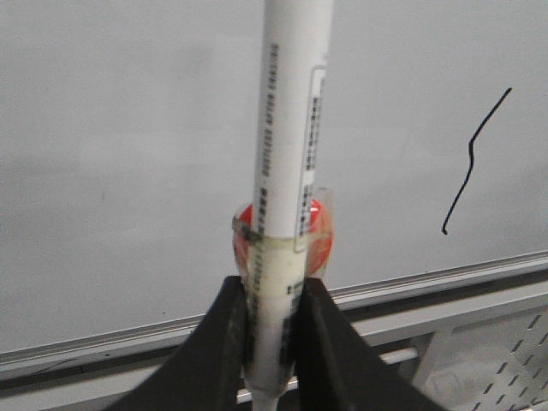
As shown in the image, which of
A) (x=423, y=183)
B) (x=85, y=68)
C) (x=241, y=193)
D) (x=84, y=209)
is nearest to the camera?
(x=85, y=68)

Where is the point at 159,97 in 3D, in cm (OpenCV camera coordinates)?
(-4.8, -3.8, 17.8)

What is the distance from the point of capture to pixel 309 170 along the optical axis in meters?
0.094

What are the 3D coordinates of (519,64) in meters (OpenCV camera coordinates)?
(0.131, -0.066, 0.228)

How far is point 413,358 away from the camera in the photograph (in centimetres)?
39.4

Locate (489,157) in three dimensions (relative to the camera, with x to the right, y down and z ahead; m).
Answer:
(0.132, -0.019, 0.262)

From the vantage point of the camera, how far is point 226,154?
20.3cm

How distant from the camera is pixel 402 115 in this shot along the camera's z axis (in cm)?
22.2

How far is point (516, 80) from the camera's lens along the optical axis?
233 mm

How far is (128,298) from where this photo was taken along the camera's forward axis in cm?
23.9

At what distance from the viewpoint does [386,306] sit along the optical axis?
0.341 meters

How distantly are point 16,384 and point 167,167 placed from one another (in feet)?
0.605

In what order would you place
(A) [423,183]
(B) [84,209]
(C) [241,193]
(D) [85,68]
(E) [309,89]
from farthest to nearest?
(A) [423,183]
(C) [241,193]
(B) [84,209]
(D) [85,68]
(E) [309,89]

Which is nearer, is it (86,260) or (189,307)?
(86,260)

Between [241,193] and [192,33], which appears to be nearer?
[192,33]

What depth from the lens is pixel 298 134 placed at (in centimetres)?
8.9

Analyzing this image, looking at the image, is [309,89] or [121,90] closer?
[309,89]

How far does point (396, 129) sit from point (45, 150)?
0.169 m

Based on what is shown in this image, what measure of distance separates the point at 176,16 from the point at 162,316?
0.173 meters

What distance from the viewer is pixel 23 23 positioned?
0.149 meters

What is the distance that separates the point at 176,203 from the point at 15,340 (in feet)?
0.397

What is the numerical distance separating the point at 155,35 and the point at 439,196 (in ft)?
0.639

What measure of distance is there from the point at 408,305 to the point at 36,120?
303mm
